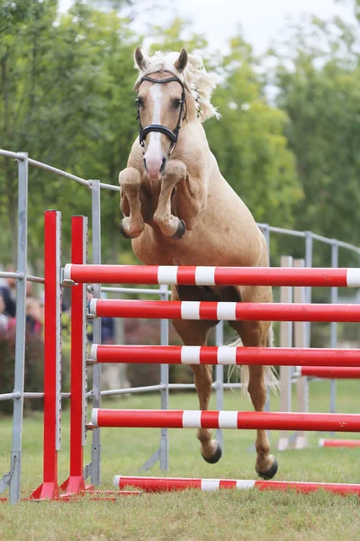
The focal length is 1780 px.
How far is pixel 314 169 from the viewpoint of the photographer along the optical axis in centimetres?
4669

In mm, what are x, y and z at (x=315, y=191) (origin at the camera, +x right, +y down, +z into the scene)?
(3586, -2085, 47125)

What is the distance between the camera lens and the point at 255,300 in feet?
39.1

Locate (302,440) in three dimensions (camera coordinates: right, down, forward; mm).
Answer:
(1337, 1846, 19375)

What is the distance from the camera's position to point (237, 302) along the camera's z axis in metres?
10.6

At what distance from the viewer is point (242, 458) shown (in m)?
16.2

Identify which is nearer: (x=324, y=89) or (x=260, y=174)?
(x=260, y=174)

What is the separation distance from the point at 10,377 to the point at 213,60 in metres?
10.8

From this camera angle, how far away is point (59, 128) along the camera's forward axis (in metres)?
23.2

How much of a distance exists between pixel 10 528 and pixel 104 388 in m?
20.9

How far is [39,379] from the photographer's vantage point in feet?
79.4

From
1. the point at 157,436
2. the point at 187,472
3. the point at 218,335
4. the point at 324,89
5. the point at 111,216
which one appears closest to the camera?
the point at 187,472

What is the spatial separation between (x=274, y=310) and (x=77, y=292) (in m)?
1.75

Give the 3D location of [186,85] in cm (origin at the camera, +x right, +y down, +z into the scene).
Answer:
(4, -107, 1027)

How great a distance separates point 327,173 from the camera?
154 feet

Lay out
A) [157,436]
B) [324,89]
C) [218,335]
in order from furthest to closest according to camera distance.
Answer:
1. [324,89]
2. [157,436]
3. [218,335]

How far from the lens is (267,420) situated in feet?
32.6

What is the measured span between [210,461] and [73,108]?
35.7 feet

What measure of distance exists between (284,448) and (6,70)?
19.7 feet

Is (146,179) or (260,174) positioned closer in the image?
(146,179)

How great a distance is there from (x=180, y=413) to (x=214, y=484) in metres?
0.59

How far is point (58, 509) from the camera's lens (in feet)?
29.7
